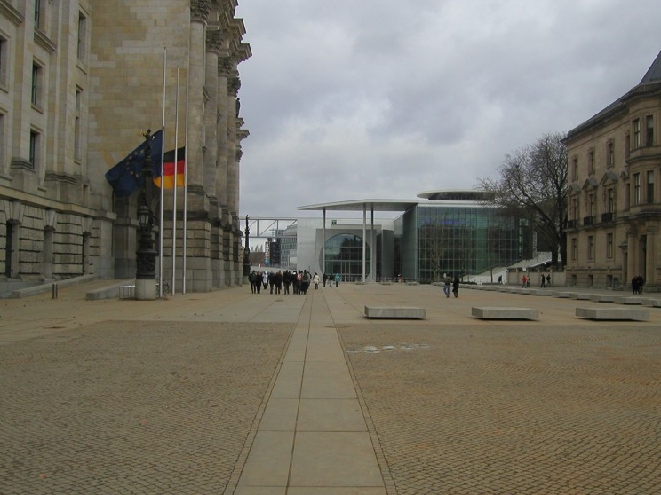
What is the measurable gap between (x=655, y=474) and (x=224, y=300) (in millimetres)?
29747

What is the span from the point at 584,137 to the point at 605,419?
66.8m

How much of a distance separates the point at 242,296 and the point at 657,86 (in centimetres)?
3904

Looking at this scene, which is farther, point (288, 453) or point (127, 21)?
point (127, 21)

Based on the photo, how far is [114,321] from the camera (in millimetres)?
19721

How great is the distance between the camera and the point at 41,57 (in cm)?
3875

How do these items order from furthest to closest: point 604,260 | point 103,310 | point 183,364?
point 604,260
point 103,310
point 183,364

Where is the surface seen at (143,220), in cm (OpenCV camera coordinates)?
(-947, -137, 3253)

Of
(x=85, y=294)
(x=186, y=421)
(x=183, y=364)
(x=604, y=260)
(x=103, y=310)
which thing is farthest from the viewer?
(x=604, y=260)

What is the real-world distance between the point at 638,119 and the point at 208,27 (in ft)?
122

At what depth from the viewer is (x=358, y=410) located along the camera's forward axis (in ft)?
26.2

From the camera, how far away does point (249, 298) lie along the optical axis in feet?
122

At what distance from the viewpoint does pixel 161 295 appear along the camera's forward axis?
3488cm

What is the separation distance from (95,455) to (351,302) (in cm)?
2799

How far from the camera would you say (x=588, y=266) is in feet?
223

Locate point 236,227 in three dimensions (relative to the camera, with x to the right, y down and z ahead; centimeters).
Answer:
(-1043, -222, 7159)

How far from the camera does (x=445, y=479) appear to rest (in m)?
5.50

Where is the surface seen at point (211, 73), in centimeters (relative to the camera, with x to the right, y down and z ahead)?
(-988, -1454, 5357)

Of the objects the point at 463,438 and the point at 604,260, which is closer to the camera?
the point at 463,438

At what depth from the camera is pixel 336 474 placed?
5.59m

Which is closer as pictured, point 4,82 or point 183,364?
point 183,364

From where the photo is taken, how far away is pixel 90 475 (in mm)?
5541

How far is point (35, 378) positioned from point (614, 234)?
61173 mm
